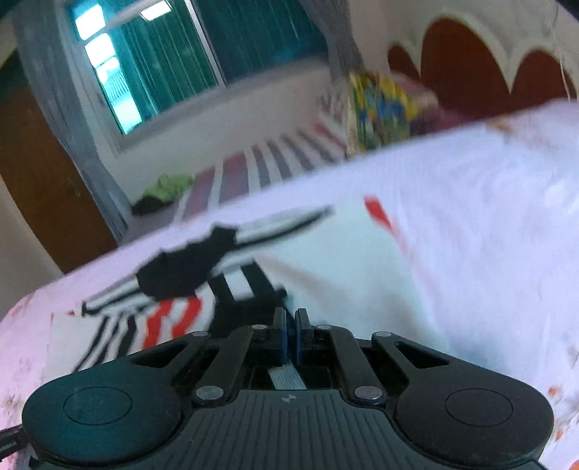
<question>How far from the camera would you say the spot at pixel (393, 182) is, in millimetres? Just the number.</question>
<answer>329</answer>
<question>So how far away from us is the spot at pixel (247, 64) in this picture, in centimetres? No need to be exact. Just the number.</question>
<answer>148</answer>
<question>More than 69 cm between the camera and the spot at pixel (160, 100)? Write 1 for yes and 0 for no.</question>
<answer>1</answer>
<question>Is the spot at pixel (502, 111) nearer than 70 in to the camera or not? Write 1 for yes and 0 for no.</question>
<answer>1</answer>
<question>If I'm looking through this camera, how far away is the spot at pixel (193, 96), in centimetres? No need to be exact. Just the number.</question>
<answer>151</answer>
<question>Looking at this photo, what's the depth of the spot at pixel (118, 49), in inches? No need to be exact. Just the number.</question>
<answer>47</answer>
